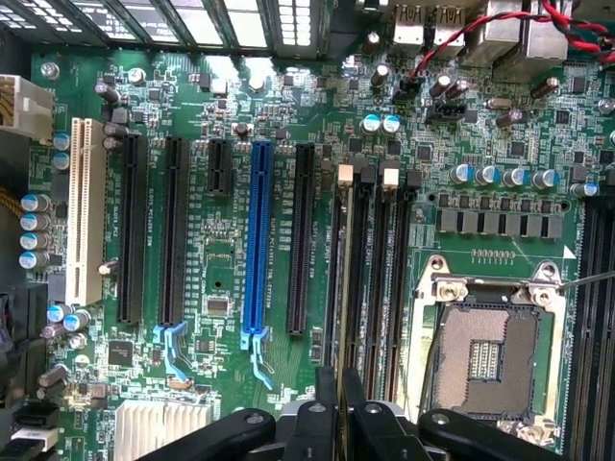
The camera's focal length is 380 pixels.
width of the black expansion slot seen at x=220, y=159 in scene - 11 mm
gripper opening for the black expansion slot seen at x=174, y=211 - 11 mm
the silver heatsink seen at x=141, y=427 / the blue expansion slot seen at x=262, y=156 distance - 145 mm
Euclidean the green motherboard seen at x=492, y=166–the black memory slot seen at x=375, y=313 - 90 mm
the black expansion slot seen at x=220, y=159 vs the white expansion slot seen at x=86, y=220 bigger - The white expansion slot
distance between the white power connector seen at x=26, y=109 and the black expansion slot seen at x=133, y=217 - 64 mm
